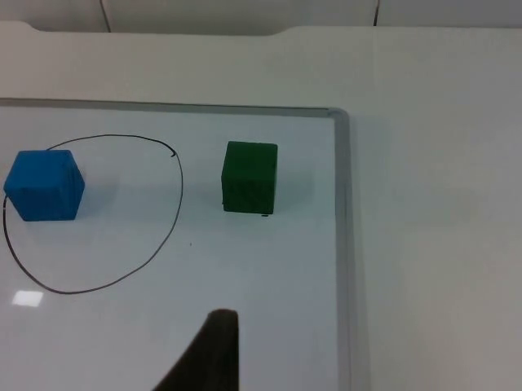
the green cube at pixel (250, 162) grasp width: 5 centimetres
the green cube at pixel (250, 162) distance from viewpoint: 46 centimetres
